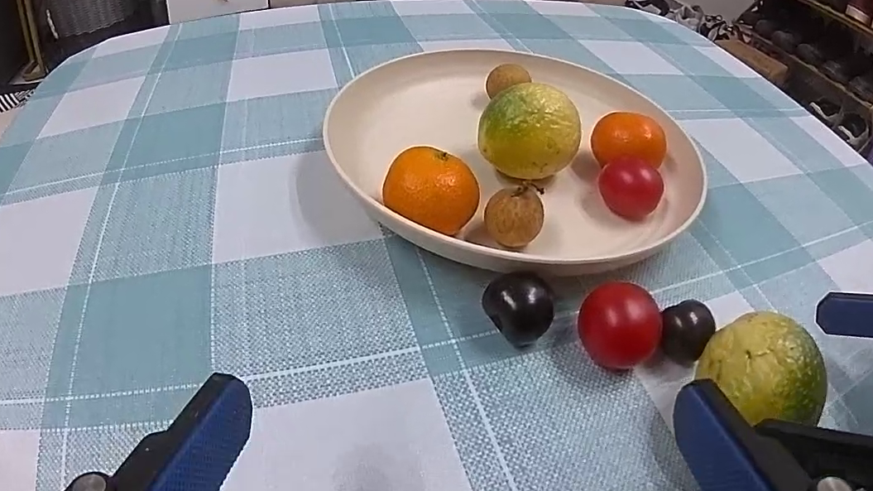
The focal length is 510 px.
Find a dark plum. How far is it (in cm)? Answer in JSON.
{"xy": [518, 307], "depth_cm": 22.1}
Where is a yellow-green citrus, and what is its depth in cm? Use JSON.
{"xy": [528, 119], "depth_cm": 28.2}
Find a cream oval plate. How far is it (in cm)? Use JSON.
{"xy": [394, 103], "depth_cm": 36.5}
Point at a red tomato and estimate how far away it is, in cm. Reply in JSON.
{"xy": [619, 324], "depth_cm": 21.0}
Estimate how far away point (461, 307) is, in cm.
24.7
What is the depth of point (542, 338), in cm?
23.8
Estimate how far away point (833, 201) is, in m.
0.366
